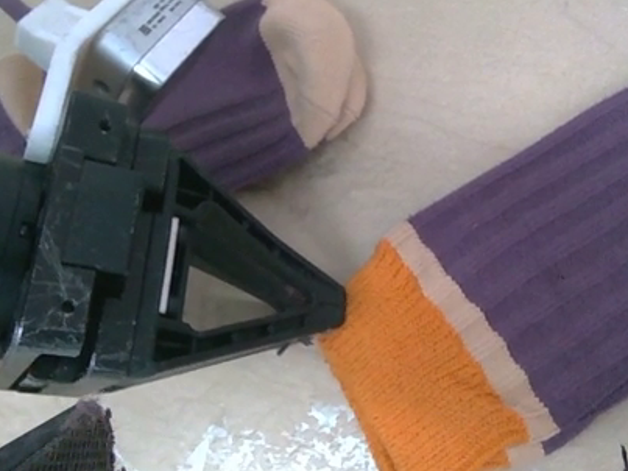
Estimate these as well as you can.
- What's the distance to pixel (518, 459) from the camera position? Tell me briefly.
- The depth is 0.197 m.
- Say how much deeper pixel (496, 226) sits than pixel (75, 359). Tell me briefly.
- Pixel (496, 226) is 0.054 m farther back.
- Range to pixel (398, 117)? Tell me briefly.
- Roughly 0.245 m.
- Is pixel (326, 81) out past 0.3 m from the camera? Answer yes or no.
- No.
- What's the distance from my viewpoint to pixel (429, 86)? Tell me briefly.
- It's about 0.244 m away.
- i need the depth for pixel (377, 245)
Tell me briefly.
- Somewhere near 0.235 m.
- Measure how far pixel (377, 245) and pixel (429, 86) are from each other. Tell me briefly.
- They're about 0.068 m apart.
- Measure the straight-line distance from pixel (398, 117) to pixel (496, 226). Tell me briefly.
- Close to 0.063 m.
